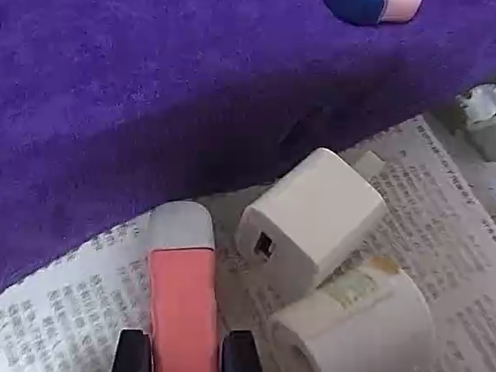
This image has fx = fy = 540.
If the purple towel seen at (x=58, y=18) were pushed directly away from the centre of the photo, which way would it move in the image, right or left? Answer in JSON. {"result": "left"}
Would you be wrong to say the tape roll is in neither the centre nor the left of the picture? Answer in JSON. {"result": "no"}
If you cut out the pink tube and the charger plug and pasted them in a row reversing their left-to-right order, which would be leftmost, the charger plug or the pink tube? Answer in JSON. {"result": "the charger plug"}
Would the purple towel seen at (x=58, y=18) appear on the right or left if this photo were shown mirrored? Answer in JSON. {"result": "right"}
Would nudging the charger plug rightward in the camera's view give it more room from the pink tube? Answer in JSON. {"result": "yes"}
